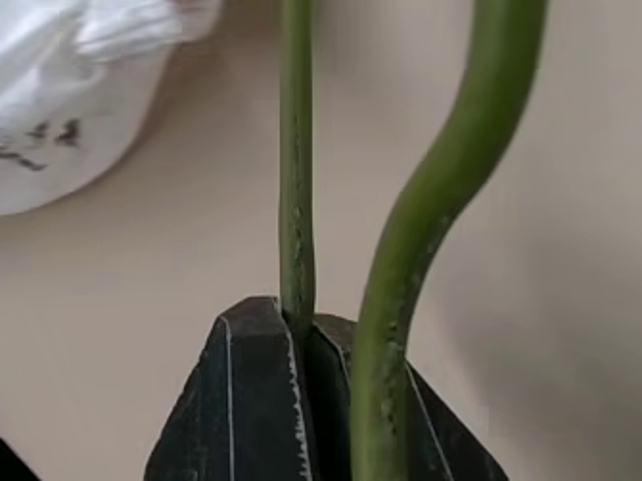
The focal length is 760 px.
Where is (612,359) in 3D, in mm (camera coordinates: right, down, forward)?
(45, 19, 123)

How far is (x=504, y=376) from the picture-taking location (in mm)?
130

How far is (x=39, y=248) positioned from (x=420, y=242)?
0.145 m

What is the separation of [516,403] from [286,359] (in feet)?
0.226

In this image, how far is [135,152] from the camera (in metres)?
0.162

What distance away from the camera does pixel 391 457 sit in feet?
0.202

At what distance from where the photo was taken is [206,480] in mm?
60

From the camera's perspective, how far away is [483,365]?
0.132m

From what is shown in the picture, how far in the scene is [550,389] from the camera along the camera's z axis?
127 millimetres

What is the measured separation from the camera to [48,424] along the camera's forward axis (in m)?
0.187

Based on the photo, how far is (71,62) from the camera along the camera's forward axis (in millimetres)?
155

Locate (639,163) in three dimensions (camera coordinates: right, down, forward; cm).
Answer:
(4.8, -1.2, 12.2)

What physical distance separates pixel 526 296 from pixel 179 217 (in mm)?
69

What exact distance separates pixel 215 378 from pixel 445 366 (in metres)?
0.073

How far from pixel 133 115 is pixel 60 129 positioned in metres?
0.018

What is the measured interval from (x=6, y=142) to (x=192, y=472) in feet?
0.420

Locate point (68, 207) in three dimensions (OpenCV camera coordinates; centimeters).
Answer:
(-6.0, -0.8, 17.5)

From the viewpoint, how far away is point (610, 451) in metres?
0.122
